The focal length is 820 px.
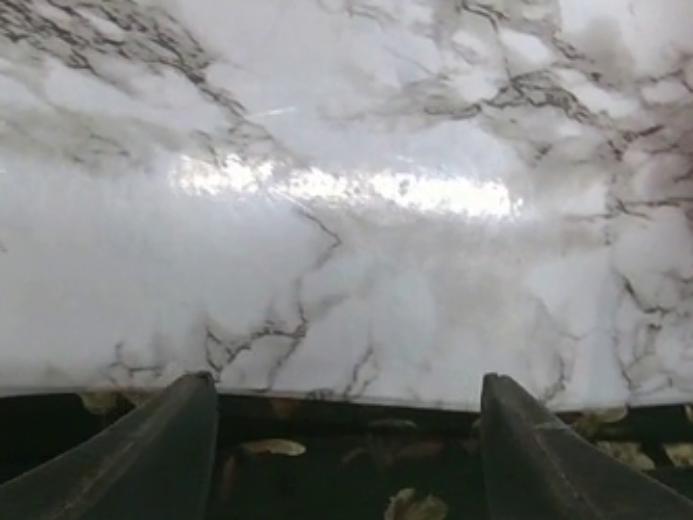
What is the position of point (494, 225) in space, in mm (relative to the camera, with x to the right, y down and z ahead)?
(49, -11, 272)

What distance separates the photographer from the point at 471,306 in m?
0.269

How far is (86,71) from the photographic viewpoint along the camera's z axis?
21.3 centimetres

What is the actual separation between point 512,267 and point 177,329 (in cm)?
11.6

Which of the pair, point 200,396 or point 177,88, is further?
point 177,88

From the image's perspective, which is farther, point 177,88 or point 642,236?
point 642,236

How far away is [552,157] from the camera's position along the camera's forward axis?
282mm

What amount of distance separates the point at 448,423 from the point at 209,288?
89 mm

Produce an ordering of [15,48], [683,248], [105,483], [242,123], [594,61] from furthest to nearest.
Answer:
[683,248] > [594,61] > [242,123] > [15,48] > [105,483]

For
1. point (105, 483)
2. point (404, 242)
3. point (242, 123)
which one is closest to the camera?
point (105, 483)

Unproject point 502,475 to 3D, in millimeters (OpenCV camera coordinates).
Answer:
(24, 33, 124)

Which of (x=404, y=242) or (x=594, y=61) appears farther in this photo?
(x=594, y=61)

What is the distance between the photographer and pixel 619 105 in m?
0.294

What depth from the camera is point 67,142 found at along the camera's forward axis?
212 millimetres

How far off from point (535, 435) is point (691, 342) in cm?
23.6

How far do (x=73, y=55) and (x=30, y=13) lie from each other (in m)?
0.014

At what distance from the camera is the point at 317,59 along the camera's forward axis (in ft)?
0.792

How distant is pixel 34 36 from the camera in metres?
0.208

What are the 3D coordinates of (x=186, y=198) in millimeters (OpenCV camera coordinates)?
(-44, -17, 226)

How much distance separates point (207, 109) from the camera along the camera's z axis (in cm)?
22.8

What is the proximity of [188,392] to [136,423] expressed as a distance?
0.017 m

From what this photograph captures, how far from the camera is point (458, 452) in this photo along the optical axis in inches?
9.97

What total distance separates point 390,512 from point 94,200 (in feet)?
0.407
